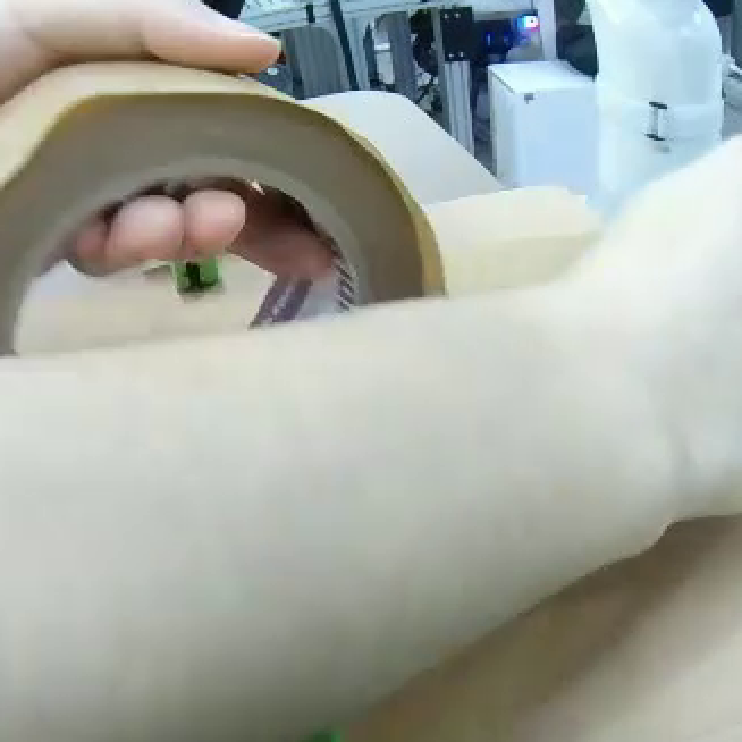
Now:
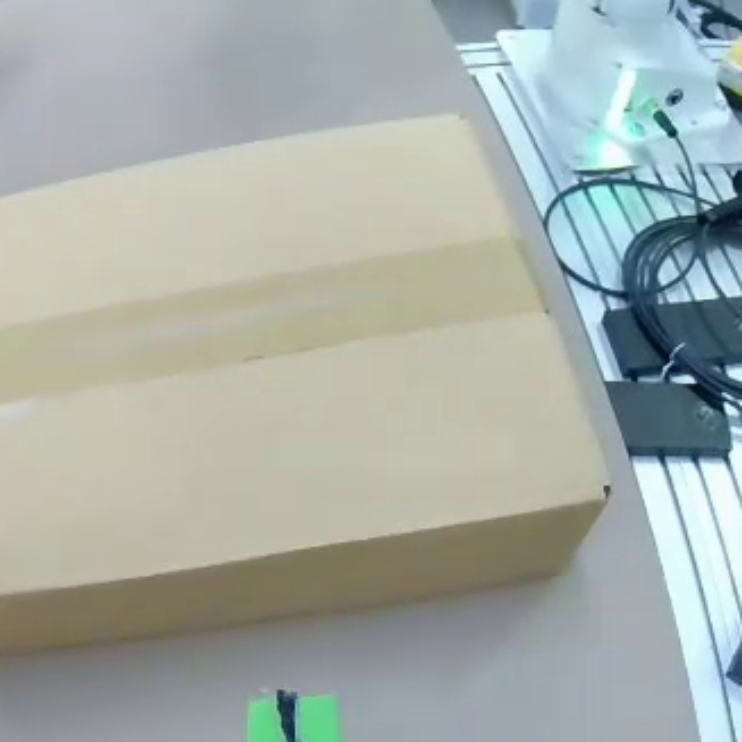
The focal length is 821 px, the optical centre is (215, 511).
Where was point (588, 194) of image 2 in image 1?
hidden
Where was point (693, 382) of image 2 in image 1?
out of view
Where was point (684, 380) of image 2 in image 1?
out of view
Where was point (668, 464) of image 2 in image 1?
out of view
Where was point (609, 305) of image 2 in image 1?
hidden
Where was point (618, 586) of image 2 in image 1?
out of view
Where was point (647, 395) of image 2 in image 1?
out of view
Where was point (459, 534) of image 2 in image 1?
out of view
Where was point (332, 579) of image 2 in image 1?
out of view
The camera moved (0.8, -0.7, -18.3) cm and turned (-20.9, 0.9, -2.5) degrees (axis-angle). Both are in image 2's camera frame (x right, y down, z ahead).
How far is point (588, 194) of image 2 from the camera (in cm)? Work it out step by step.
Match in image 1: hidden, so can't triangulate
Depth: about 70.1 cm
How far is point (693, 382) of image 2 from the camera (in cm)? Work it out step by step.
Match in image 1: out of view, so can't triangulate
Depth: about 60.1 cm
